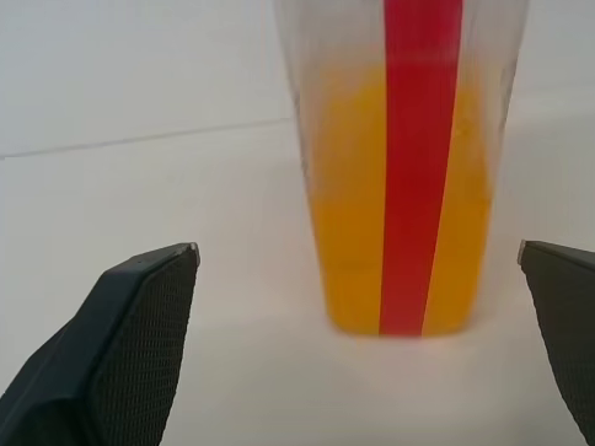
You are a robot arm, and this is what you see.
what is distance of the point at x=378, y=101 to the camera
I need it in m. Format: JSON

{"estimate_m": 0.094}

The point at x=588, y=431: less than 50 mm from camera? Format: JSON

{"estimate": false}

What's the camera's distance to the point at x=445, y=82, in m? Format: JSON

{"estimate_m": 0.090}

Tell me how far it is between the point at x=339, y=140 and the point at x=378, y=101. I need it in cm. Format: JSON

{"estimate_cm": 1.2}

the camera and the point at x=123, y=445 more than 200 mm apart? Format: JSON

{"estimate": false}

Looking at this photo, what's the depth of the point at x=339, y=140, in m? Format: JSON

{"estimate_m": 0.102}

